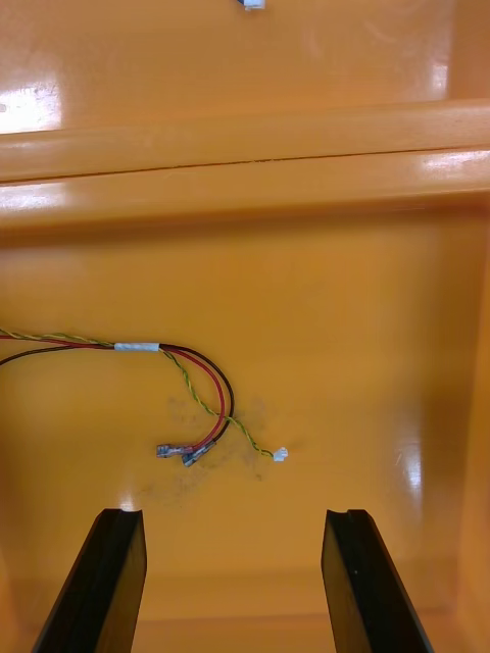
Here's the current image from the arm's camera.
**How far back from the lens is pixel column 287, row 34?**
0.184 m

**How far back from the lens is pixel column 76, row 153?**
0.139 m

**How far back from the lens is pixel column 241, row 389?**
0.231 m

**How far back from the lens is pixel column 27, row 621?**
0.275 m

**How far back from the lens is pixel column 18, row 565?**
0.263 m

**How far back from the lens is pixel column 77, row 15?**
0.183 m

